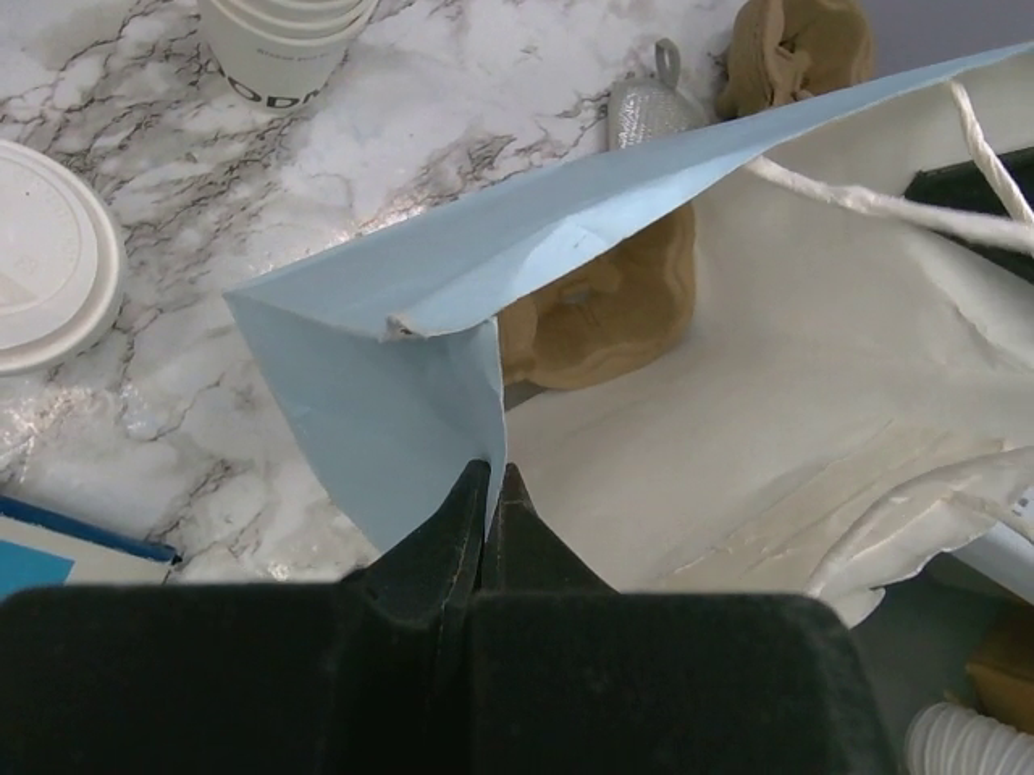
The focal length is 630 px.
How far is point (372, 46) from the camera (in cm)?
40.5
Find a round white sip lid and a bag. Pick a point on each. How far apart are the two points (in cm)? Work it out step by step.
Round white sip lid: pixel (62, 254), depth ≈ 23.6 cm
Bag: pixel (852, 343), depth ≈ 25.5 cm
Gap across the image ≈ 30.9 cm
Depth gap = 25.5 - 23.6 = 1.9 cm
Distance = sqrt(gap across the image^2 + depth gap^2) = sqrt(30.9^2 + 1.9^2) = 31.0 cm
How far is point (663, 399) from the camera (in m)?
0.299
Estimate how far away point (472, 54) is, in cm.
43.3
